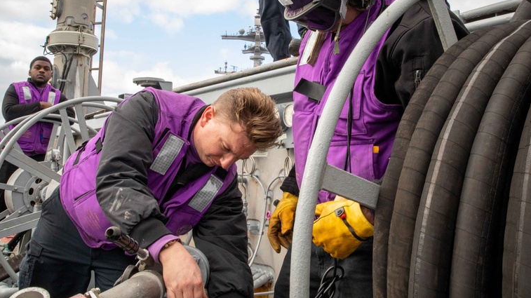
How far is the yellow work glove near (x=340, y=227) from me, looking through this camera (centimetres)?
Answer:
approximately 153.6 centimetres
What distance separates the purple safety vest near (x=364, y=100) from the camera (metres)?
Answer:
approximately 1.763 metres
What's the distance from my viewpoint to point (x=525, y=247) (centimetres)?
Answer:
approximately 120.9 centimetres
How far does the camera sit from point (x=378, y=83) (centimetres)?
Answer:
approximately 175.5 centimetres
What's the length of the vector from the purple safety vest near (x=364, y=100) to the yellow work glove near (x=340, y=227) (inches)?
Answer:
approximately 15.8 inches
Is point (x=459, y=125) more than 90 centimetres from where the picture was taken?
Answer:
yes
